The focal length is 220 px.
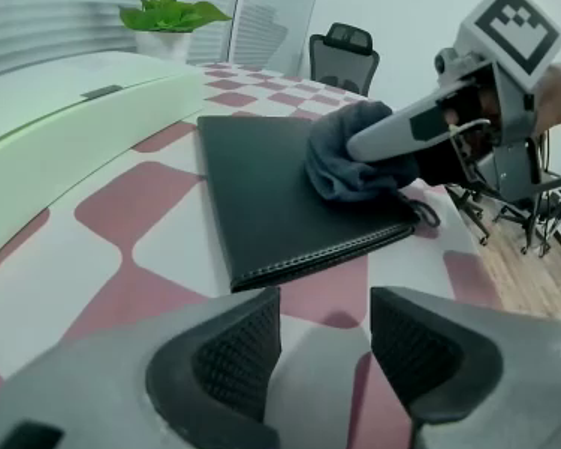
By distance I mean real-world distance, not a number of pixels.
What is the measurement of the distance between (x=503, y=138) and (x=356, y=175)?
0.363 feet

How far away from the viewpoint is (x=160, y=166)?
19.3 cm

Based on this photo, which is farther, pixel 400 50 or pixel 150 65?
pixel 400 50

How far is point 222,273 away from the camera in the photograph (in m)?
0.131

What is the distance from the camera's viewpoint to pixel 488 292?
12.9cm

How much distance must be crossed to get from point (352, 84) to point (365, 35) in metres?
0.393

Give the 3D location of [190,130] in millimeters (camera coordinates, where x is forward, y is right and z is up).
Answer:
(249, -109, 106)

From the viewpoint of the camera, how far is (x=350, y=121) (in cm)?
15.7

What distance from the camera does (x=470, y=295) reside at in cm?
12.8

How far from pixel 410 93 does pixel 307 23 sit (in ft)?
3.648

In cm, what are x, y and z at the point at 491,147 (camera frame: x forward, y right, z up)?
(11.8, 15.9, 5.3)

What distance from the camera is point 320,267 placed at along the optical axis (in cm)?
13.7

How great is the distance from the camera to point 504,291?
105.7cm

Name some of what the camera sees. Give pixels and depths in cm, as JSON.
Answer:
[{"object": "notebook", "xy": [274, 181], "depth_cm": 17.7}]

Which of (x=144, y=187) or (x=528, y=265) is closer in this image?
(x=144, y=187)

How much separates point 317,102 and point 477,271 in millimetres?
435

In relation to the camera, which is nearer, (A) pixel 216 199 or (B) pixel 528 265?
(A) pixel 216 199

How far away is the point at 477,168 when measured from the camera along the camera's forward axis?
131 mm
